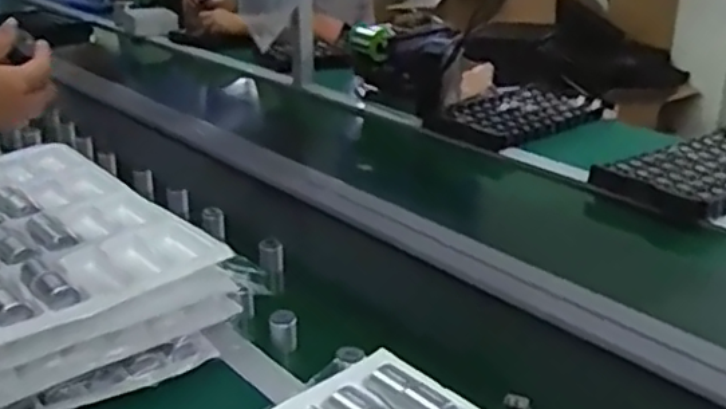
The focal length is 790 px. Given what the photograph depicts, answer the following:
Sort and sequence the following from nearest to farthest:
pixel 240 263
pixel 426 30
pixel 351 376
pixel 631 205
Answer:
pixel 351 376
pixel 240 263
pixel 631 205
pixel 426 30

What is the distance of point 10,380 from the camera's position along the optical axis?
0.698 m

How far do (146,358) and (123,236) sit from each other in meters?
0.130

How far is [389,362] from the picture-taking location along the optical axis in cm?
64.6

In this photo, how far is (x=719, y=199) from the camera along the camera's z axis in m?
1.157

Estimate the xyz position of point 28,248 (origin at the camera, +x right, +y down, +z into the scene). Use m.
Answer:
(-0.342, 0.046, 0.804)

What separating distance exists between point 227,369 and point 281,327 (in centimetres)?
7.7

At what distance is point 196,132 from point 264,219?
1.730 feet

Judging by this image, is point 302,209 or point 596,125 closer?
point 596,125

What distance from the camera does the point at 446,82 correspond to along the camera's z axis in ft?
4.934

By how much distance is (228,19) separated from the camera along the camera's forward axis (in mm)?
2280

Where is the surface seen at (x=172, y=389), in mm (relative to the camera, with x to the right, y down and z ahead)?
(-196, 190, 803)

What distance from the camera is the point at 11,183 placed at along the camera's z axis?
97.3cm

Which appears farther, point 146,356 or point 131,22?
point 131,22

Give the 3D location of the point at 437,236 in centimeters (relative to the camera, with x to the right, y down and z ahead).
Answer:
(12.4, 5.5, 132.3)

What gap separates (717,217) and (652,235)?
0.110 meters

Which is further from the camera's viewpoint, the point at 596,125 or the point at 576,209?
the point at 596,125

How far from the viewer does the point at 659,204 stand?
121.1cm

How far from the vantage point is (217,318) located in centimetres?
83.1

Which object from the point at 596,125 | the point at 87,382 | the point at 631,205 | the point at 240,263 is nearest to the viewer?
the point at 87,382

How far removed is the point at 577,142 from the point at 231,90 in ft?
3.897

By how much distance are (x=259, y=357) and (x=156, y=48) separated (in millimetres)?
1703

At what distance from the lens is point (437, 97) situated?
1.532 m
